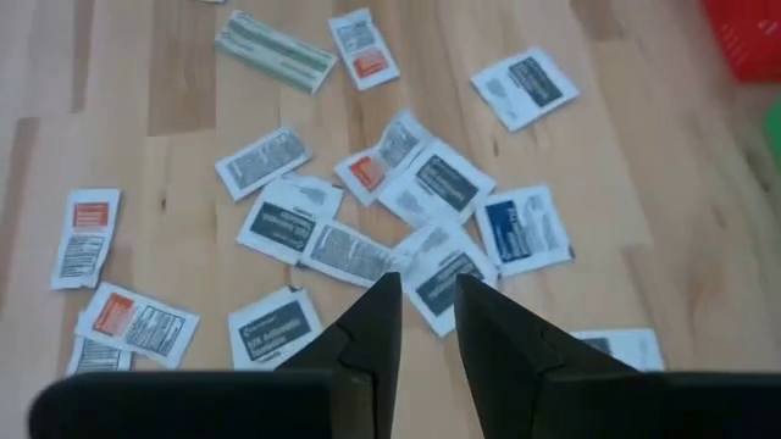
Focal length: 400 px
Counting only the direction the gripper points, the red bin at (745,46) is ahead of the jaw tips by 18.5 cm.
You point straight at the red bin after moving 21.7 cm to the right and 7.3 cm up.
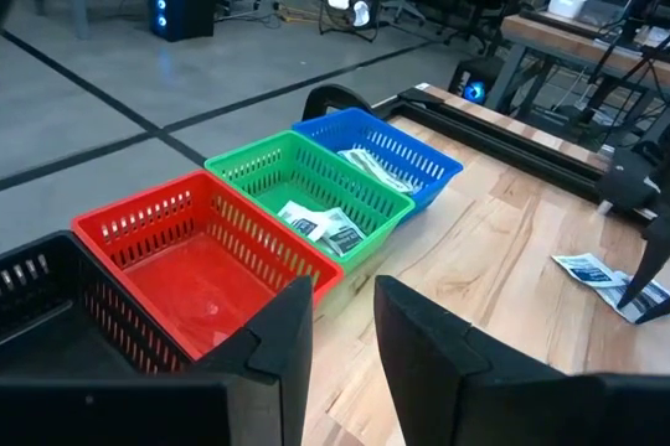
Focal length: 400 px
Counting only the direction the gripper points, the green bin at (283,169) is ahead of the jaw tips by 31.8 cm.
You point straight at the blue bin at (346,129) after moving 3.4 cm to the right and 0.1 cm up.
